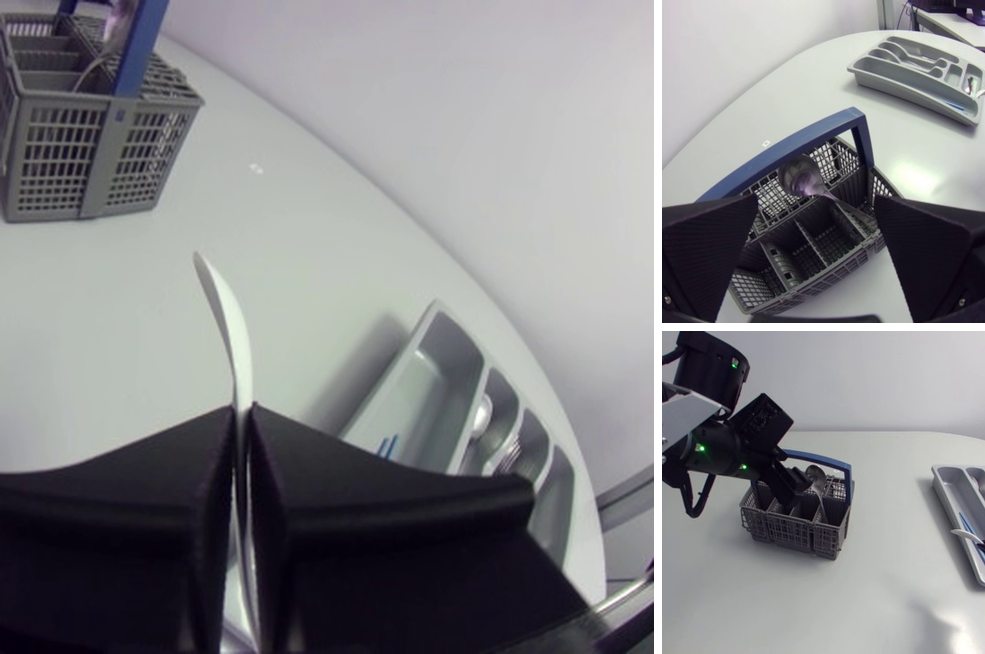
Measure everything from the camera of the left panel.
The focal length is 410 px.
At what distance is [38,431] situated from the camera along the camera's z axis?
0.19 metres

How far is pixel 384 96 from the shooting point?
0.66 metres

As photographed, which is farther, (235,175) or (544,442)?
(235,175)

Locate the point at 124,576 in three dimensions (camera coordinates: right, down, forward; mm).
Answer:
(-21, 28, 35)

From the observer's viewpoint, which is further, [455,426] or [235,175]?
[235,175]

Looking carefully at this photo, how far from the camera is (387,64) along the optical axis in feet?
2.05

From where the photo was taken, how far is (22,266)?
23.5 cm

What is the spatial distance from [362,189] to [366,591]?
681 mm

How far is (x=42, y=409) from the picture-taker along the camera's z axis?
19.5 centimetres

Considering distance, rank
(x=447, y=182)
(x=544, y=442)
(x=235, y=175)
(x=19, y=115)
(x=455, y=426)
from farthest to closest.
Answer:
(x=447, y=182) → (x=235, y=175) → (x=544, y=442) → (x=455, y=426) → (x=19, y=115)

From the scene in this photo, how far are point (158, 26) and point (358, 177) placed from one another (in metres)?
0.53

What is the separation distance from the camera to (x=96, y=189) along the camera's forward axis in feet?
0.89

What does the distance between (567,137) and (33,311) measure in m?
0.76

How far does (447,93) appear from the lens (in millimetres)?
611

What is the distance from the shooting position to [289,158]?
0.59m

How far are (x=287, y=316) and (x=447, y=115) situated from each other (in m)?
0.51

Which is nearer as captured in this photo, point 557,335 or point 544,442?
point 544,442

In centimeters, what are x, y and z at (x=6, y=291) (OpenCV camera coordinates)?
(-21.4, -2.2, 21.7)

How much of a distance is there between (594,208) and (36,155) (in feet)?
2.53

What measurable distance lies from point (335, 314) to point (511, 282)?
18.04 inches

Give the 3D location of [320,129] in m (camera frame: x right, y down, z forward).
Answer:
(-0.001, -0.375, 0.730)

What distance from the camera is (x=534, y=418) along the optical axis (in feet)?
1.38

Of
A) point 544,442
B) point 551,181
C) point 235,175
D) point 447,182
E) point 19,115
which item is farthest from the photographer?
point 447,182
